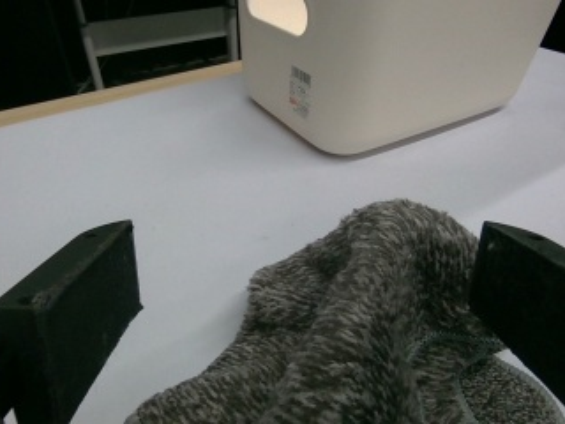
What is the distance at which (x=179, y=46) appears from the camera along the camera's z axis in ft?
6.099

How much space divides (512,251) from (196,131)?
0.979 feet

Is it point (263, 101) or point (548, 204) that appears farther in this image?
point (263, 101)

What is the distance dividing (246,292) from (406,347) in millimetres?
89

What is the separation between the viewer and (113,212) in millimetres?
256

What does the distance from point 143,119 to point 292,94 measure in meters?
0.146

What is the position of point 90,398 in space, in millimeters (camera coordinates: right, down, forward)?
(-83, 81, 162)

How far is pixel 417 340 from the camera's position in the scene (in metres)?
0.161

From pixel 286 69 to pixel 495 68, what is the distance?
7.27 inches

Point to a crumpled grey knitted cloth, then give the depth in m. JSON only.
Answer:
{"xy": [373, 318], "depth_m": 0.114}

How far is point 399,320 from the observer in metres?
0.131

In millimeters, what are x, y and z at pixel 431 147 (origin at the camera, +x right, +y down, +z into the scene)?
(128, -55, 332)

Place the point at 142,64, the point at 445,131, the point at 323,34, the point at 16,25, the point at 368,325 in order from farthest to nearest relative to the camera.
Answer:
the point at 142,64
the point at 16,25
the point at 445,131
the point at 323,34
the point at 368,325

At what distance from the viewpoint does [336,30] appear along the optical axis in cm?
25.2

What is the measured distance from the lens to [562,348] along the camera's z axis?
0.074 m

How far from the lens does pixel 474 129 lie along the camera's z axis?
1.172ft

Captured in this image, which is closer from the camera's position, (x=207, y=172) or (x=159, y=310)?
(x=159, y=310)

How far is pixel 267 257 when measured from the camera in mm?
229
